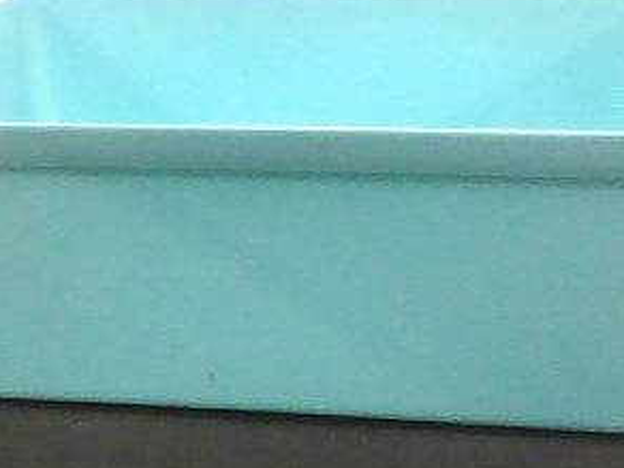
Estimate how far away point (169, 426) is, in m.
0.348
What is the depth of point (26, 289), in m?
0.337
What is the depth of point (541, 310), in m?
0.315
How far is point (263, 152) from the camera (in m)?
0.303
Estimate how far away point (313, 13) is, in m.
0.516
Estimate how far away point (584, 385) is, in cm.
32.3
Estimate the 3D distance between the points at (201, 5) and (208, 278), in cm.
23.9
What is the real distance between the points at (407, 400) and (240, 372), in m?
0.054
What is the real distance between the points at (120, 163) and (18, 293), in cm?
6.0
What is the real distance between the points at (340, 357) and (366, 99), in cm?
22.7
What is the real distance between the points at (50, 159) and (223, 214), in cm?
5.4
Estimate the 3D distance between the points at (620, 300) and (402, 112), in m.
0.232
